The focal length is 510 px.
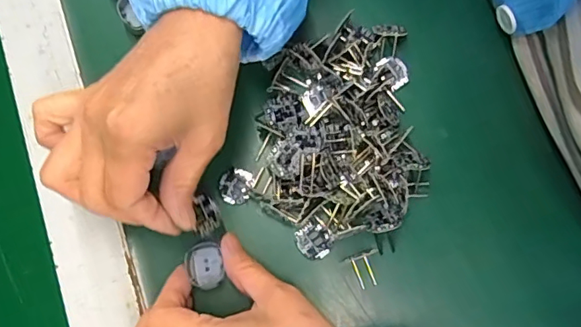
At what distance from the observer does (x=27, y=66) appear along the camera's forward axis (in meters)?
0.37

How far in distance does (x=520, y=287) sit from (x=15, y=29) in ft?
1.30

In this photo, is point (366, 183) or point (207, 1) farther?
point (366, 183)

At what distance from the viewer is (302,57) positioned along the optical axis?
0.34 m

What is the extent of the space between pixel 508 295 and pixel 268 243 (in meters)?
0.16

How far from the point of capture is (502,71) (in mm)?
358

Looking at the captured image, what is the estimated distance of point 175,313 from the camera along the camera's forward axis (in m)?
0.28

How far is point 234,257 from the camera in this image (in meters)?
0.31

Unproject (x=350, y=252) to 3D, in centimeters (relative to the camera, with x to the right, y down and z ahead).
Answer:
(3.9, 5.8, 33.1)

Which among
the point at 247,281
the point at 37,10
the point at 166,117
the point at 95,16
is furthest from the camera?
the point at 95,16

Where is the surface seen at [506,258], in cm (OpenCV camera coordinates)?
(14.3, 6.3, 33.6)

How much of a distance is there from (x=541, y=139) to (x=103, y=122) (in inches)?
11.07

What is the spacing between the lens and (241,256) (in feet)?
1.03

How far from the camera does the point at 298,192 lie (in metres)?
0.33

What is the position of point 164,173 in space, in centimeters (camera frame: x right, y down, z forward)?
(-7.0, 0.5, 28.5)

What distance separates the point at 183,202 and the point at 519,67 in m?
0.25

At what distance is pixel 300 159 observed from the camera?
32.2 cm

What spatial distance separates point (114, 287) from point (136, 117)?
0.447ft

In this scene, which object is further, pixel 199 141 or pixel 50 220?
pixel 50 220

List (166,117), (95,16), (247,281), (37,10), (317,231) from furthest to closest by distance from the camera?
(95,16)
(37,10)
(317,231)
(247,281)
(166,117)

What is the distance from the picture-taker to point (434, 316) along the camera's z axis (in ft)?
1.07

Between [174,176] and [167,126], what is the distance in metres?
0.04
